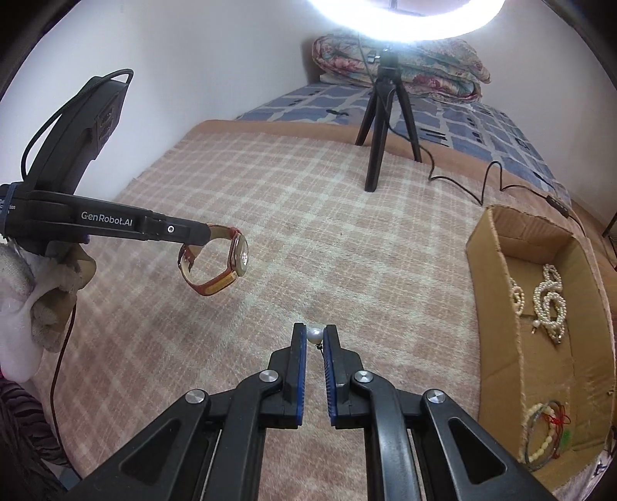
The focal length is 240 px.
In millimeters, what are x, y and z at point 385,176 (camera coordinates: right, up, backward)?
(108, 132, -313)

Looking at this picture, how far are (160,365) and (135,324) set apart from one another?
2.48 inches

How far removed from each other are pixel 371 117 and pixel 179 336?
0.40 meters

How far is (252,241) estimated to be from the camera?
0.26 meters

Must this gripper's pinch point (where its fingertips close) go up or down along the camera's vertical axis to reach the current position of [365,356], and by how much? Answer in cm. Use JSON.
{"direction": "down", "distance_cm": 3.3}

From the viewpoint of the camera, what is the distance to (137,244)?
0.888 ft

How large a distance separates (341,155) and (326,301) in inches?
10.29

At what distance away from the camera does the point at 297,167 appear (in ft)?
1.11

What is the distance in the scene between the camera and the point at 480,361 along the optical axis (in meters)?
0.15

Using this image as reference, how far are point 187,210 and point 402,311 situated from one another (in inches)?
11.83

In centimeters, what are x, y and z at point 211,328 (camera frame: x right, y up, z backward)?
(-9.0, -5.5, -19.8)

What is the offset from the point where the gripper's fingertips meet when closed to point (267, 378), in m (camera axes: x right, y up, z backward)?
(-0.016, -0.003, 0.051)

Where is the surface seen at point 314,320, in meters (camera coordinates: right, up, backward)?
(0.004, -0.044, -0.197)

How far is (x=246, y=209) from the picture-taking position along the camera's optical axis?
0.944 ft

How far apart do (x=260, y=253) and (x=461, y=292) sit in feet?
0.68

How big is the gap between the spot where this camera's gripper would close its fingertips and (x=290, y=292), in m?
0.09

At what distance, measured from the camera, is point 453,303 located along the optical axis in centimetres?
19.1

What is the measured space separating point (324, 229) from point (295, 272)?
63 millimetres

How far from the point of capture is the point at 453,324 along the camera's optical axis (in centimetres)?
17.9

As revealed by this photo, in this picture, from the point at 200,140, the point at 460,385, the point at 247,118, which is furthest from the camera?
the point at 247,118

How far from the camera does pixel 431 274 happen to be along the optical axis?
212mm

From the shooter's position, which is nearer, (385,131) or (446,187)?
(385,131)

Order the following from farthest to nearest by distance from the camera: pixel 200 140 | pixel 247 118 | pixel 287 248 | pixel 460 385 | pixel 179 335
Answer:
pixel 247 118 → pixel 200 140 → pixel 287 248 → pixel 179 335 → pixel 460 385

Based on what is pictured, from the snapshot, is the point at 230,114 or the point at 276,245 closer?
the point at 276,245

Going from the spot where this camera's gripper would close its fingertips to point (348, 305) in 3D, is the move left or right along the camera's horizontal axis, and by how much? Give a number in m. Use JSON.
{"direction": "right", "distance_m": 0.032}

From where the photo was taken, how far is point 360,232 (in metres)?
0.25

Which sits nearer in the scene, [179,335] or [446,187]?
[179,335]
